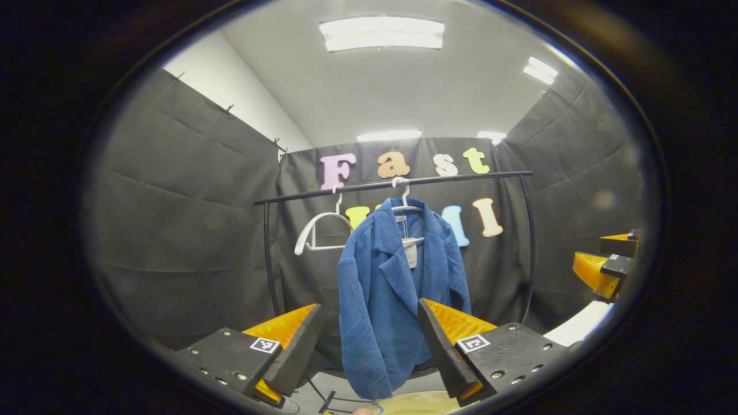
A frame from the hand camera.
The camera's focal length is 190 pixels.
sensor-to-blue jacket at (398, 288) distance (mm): 377
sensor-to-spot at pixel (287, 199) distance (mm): 557
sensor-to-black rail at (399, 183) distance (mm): 517
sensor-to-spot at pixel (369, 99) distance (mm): 2091
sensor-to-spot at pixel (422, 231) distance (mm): 515
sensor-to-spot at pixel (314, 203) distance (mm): 1262
